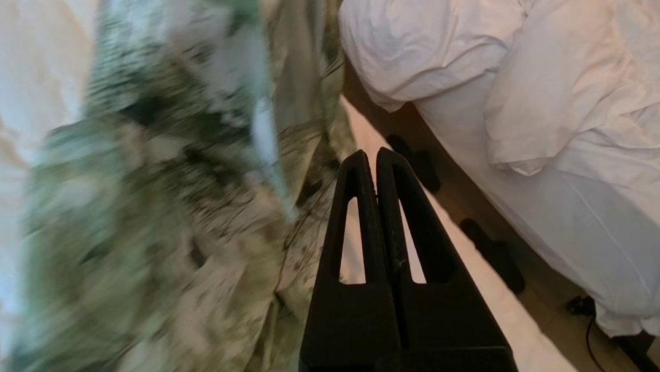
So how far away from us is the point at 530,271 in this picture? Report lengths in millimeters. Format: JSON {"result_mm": 1256}
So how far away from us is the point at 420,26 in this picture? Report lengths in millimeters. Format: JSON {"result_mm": 800}
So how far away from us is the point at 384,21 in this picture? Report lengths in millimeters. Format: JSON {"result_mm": 805}
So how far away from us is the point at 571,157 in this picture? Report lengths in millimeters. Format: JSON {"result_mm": 806}
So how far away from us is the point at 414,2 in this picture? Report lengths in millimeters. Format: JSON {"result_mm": 795}
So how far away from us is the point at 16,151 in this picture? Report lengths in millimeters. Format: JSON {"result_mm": 436}
